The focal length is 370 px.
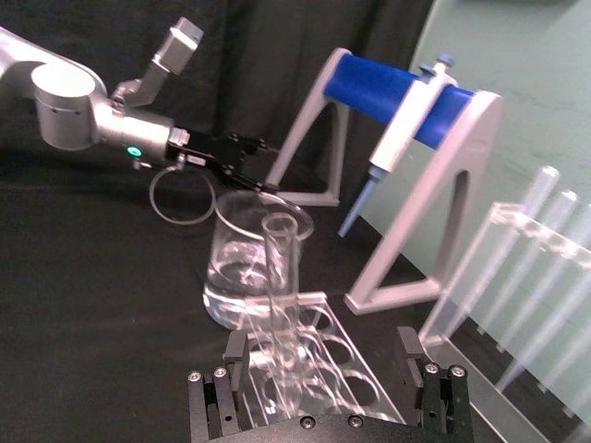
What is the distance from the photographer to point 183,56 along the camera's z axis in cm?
36.4

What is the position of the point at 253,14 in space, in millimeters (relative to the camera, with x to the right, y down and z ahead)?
(-92, -466, 808)

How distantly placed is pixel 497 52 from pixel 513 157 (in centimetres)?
23.3

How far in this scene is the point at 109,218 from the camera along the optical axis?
18.95 inches

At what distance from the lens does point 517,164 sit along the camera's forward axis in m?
0.739

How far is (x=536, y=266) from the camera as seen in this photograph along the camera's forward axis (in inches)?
27.87

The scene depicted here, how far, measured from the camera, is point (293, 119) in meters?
0.976

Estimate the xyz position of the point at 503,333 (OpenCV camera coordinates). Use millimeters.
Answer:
(440, 235, 760)

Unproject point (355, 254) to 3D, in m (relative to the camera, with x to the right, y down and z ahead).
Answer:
(0.095, 0.051, 0.577)

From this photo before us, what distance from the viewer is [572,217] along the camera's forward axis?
653mm

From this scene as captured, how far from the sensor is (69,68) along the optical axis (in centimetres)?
41.6

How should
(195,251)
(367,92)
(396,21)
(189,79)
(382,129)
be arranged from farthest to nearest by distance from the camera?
(382,129) → (396,21) → (189,79) → (367,92) → (195,251)

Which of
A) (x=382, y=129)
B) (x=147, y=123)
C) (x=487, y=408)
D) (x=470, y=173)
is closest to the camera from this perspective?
(x=487, y=408)

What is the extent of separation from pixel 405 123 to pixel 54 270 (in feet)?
1.340

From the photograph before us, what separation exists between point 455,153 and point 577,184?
0.439m

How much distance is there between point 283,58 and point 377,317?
68.4 centimetres

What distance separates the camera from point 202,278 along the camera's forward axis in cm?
42.8

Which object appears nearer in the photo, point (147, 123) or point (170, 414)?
point (170, 414)

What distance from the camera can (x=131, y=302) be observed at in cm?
36.9

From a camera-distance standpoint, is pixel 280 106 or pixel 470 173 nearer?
pixel 470 173

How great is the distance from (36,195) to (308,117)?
410mm

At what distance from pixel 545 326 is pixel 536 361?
1.612 ft

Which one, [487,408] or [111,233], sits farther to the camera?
[111,233]
